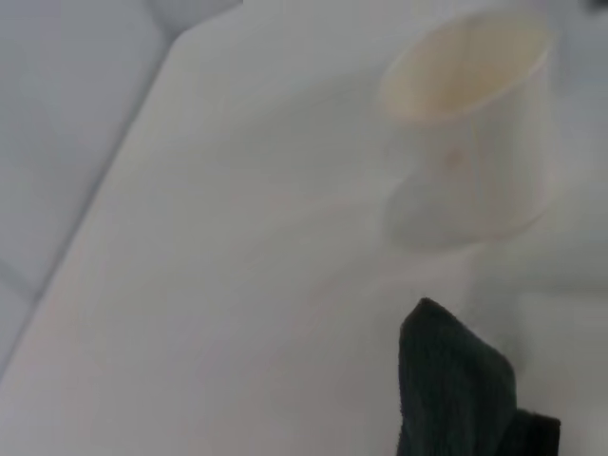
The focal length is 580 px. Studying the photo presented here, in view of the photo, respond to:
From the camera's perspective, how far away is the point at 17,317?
1.372 ft

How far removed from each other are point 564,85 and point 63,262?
37.7 cm

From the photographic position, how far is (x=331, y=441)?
0.251 metres

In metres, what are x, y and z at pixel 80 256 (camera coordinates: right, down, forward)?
(-0.171, 0.020, 0.457)

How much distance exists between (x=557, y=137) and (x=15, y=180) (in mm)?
378

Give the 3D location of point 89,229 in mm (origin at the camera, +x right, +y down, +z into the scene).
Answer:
(-171, -1, 480)

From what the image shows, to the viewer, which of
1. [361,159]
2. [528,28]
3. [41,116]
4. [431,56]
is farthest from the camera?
[41,116]

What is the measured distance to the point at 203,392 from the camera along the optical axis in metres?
0.303

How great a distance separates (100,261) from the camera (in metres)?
0.438

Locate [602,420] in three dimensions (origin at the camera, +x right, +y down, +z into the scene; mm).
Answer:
(108, 68, 208)

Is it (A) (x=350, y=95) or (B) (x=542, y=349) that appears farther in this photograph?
(A) (x=350, y=95)

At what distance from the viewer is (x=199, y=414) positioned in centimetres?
29.5

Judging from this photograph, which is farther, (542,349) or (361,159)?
(361,159)

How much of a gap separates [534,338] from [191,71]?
0.474 meters

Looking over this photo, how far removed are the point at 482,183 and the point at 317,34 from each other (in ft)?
1.049

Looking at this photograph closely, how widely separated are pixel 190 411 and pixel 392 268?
0.419 feet

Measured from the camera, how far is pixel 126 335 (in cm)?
36.4

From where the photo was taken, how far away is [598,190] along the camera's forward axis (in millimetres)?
274

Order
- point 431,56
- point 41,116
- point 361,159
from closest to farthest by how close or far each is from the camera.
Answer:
point 431,56 < point 361,159 < point 41,116

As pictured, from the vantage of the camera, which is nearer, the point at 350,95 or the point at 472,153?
the point at 472,153

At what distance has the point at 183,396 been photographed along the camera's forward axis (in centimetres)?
30.7

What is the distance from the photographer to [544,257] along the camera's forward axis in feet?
0.864

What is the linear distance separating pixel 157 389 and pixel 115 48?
407 millimetres
